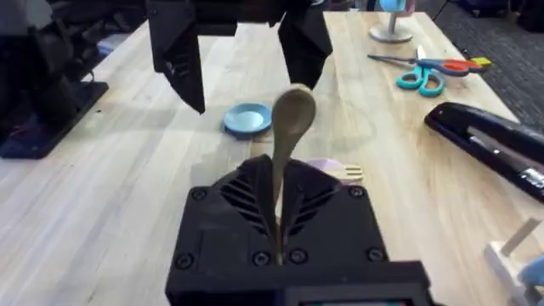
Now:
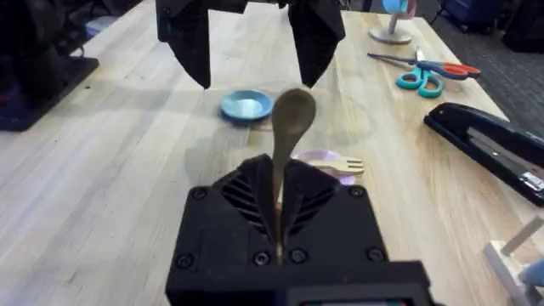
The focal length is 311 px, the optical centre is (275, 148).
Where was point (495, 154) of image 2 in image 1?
[496, 152]
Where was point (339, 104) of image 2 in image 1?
[339, 110]
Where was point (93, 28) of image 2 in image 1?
[104, 46]
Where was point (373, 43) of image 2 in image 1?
[374, 43]
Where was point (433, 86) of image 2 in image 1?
[435, 84]
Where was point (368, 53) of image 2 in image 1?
[368, 55]
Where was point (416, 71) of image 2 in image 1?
[416, 70]
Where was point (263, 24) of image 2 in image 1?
[261, 35]
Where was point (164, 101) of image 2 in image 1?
[170, 120]
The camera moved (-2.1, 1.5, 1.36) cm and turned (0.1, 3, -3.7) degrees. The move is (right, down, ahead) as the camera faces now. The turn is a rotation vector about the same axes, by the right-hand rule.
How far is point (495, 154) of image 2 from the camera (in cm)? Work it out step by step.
Same point in image 1: (496, 152)
Lens distortion: small
With the camera's turn undone = (496, 152) rotated by (-0.1, -3, 3.7) degrees = (472, 166)
Disparity in x = 472 - 495 = -23 px
Pixels from centre = 472 - 275 = 197 px
Depth = (focal length × move right - pixels from centre × move ahead) / disparity = (311 × (-2.1) - 197 × 1.36) / (-23) = (-653.1 - 267.92) / (-23) = -921.02 / (-23) = 40.0 cm
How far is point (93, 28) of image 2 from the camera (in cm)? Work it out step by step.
Same point in image 1: (104, 46)
Lens distortion: small
With the camera's turn undone = (104, 46) rotated by (-0.1, -3, 3.7) degrees = (90, 32)
Disparity in y = 32 - 28 = 4 px, too small to triangulate
Depth by eye ≈ 125.0 cm
